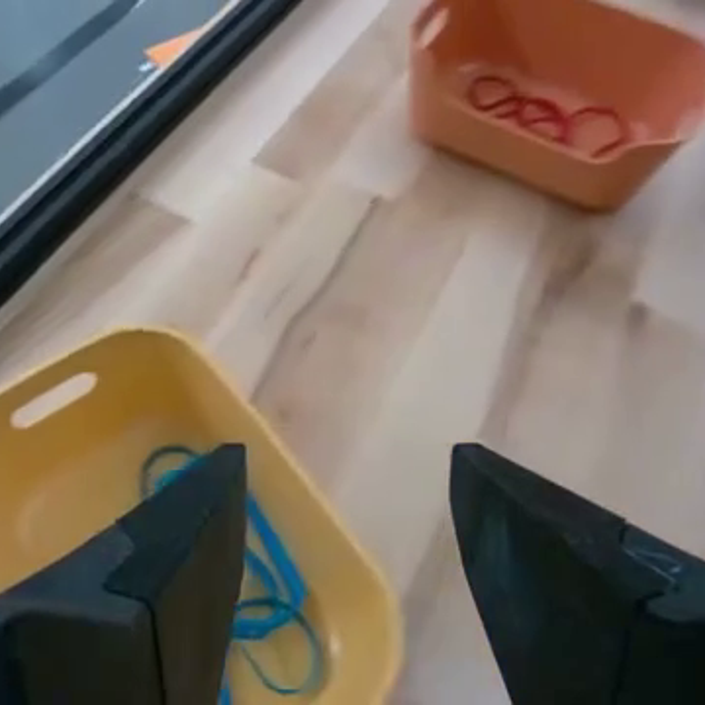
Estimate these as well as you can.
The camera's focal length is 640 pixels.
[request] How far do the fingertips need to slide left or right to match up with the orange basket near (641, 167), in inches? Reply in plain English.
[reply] About 6.5 in right, I think.
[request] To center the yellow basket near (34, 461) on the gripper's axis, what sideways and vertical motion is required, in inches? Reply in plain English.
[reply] You'd move 4.4 in left and 2.6 in down.
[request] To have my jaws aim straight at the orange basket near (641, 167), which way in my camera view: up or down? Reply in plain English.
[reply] Move the hand up.
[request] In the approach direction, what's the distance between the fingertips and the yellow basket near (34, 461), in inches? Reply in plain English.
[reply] 4.8 in forward.
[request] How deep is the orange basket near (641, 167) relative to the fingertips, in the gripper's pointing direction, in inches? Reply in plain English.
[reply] Around 9.2 in to go.
